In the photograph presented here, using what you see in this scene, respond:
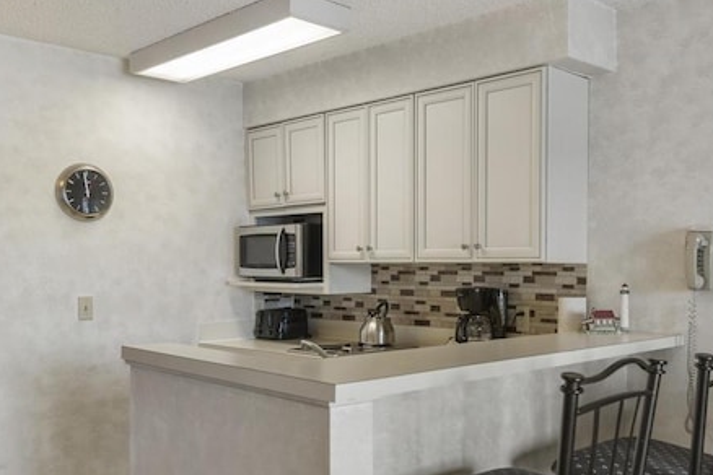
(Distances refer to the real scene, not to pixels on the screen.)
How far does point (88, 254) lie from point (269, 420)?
2.28 m

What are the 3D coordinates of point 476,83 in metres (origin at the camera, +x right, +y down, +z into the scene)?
(0.52, -0.66, 3.33)

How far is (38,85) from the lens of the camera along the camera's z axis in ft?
12.5

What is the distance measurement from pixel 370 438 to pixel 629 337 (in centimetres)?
139

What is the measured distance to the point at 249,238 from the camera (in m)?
4.38

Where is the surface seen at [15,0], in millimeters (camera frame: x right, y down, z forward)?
(-1362, -947, 3211)

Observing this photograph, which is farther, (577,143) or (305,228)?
(305,228)

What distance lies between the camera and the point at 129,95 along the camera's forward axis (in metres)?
4.11

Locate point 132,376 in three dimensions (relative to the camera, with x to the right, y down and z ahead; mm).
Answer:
(-729, 455, 2572)

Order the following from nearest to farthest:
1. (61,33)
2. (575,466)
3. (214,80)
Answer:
1. (575,466)
2. (61,33)
3. (214,80)

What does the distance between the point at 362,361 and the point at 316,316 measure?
257cm

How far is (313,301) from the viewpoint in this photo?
4710 mm

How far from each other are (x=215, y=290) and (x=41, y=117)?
1.29 metres

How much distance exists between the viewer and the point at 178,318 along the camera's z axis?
14.0 ft

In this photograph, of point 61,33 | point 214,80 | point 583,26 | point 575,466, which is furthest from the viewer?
point 214,80

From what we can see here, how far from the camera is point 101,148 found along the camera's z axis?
4012 millimetres

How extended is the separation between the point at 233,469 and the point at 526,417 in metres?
0.99

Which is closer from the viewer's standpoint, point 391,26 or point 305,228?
point 391,26

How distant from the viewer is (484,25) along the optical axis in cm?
327

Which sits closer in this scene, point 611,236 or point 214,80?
point 611,236

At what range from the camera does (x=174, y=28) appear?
3532 mm

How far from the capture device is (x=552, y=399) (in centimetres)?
265

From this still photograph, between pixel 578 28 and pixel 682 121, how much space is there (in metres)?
0.54
